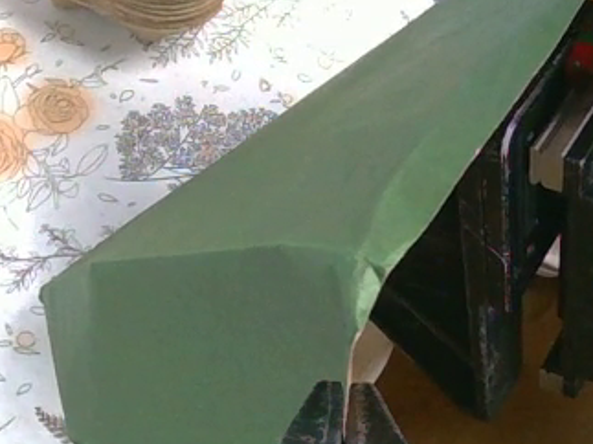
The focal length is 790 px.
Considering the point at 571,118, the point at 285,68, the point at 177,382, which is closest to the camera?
the point at 571,118

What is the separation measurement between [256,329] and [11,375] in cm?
22.5

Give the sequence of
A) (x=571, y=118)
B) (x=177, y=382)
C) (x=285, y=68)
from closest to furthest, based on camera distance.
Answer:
1. (x=571, y=118)
2. (x=177, y=382)
3. (x=285, y=68)

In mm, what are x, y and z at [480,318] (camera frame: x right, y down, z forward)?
(41, 22, 173)

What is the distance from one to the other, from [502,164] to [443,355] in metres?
0.079

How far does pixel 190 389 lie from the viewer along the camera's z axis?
0.585 feet

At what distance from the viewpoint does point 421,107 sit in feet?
0.471

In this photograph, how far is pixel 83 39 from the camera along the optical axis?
41.4 cm

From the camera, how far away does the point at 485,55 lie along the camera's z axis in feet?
0.471

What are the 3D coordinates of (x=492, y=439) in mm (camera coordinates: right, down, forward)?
(55, 61, 213)

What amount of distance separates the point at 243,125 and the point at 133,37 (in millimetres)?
72

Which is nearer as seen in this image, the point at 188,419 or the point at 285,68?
the point at 188,419

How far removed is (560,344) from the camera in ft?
0.607

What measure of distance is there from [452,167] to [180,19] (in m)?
0.264

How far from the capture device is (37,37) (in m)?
0.407

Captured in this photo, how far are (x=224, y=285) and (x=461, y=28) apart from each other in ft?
0.228

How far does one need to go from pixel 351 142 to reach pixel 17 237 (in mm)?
254

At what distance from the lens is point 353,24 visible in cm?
47.0

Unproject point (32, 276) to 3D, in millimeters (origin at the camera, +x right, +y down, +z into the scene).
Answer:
(-117, 25, 359)

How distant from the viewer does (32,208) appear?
37.2 centimetres

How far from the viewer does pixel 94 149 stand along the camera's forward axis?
1.286ft
